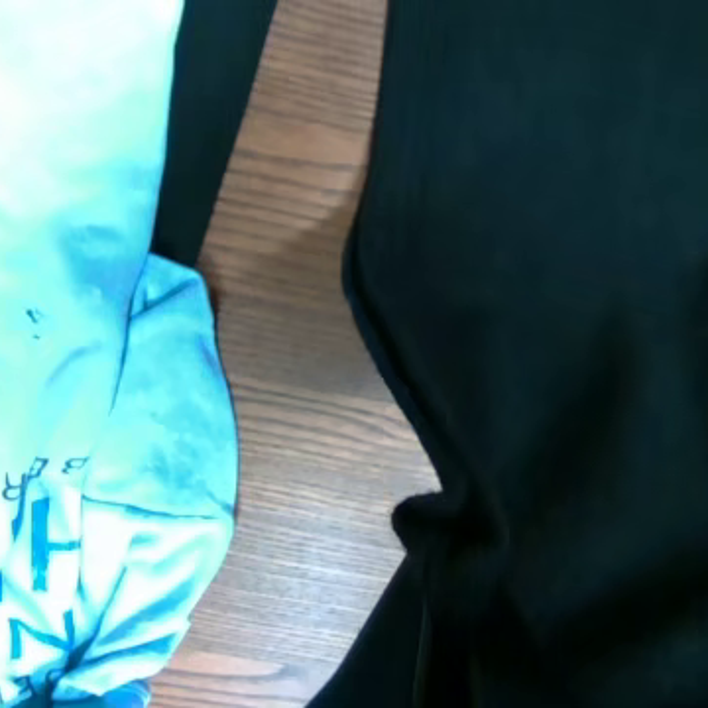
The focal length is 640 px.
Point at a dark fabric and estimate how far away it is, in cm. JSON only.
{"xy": [203, 59], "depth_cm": 26.0}
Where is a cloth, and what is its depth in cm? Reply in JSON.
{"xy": [28, 451], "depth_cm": 27.9}
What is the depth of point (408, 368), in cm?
30.0
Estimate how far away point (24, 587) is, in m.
0.310
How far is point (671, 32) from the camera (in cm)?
27.4
